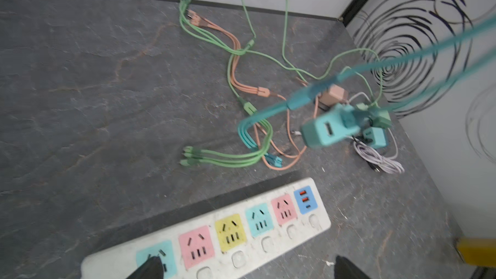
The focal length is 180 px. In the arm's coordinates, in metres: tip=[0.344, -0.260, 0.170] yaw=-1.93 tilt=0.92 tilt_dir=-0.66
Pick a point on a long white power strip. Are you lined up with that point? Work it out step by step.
Long white power strip: at (215, 237)
Going straight down, the gripper lands at: (203, 252)
Gap right in the picture ≈ 0.012 m
Gap up in the picture ≈ 0.015 m
Picture right, in the arm's axes = (cos(yaw), sin(yaw)) = (cos(-1.93), sin(-1.93)) = (-0.352, -0.936)
Picture up, in the arm's axes = (-sin(yaw), cos(yaw)) = (0.936, -0.352)
Move = gap right · picture right + gap up · picture up = 0.012 · (-0.352, -0.936) + 0.015 · (0.936, -0.352) = (0.010, -0.017) m
New position = tip + move = (0.344, -0.260) + (0.010, -0.017) = (0.354, -0.277) m
Distance to move = √(0.010² + (-0.017)²) = 0.01972 m
Lined up (within 0.02 m)? 0.01972 < 0.02, so yes
